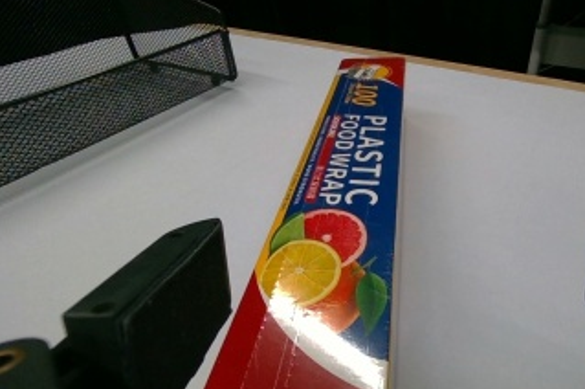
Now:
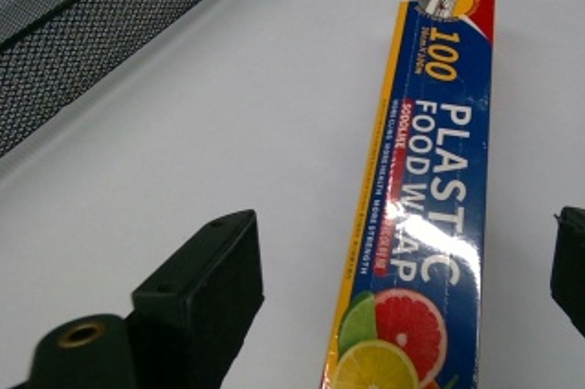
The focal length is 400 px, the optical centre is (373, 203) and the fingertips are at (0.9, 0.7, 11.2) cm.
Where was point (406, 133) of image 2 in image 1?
[335, 129]
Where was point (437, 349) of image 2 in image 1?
[358, 242]
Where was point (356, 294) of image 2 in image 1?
[289, 215]
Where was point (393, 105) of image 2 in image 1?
[326, 118]
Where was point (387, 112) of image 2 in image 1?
[322, 122]
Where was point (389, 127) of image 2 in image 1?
[323, 128]
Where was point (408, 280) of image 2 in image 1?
[334, 204]
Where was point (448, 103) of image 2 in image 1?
[369, 115]
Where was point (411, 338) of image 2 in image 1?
[335, 237]
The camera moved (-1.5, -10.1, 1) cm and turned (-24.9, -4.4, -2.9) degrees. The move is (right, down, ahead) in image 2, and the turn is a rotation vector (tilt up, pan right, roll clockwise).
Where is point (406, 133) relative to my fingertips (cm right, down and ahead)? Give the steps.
In image 1: (335, 129)
Lens distortion: small
With the camera's turn undone = (335, 129) rotated by (24.9, 4.4, 2.9) degrees = (371, -82)
Parallax in y = -82 - 133 = -215 px
Pixels from centre = -82 - 203 = -285 px
Depth = (focal length · move down - pixels from centre · move ahead) / parallax = (400 · (-10.1) - (-285) · 1) / (-215) = (-4040 - (-285)) / (-215) = -3755 / (-215) = 17.5 cm
Right of the camera = (x - centre x) · depth / focal length = (406 - 373) · 17.5 / 400 = 1.4 cm
Down from the camera = (y - centre y) · depth / focal length = (133 - 203) · 17.5 / 400 = -3.1 cm
From the fingertips = (right, down, depth) - fingertips = (1.4, -3.1, 17.5) - (0.9, 0.7, 11.2) = (0.5, -3.8, 6.3) cm
Between the fingers? no
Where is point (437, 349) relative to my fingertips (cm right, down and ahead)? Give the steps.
In image 1: (358, 242)
Lens distortion: small
With the camera's turn undone = (358, 242) rotated by (24.9, 4.4, 2.9) degrees = (392, 63)
Parallax in y = 63 - 349 = -286 px
Pixels from centre = 63 - 203 = -140 px
Depth = (focal length · move down - pixels from centre · move ahead) / parallax = (400 · (-10.1) - (-140) · 1) / (-286) = (-4040 - (-140)) / (-286) = -3900 / (-286) = 13.6 cm
Right of the camera = (x - centre x) · depth / focal length = (437 - 373) · 13.6 / 400 = 2.2 cm
Down from the camera = (y - centre y) · depth / focal length = (349 - 203) · 13.6 / 400 = 5.0 cm
From the fingertips = (right, down, depth) - fingertips = (2.2, 5.0, 13.6) - (0.9, 0.7, 11.2) = (1.3, 4.3, 2.4) cm
Between the fingers? no
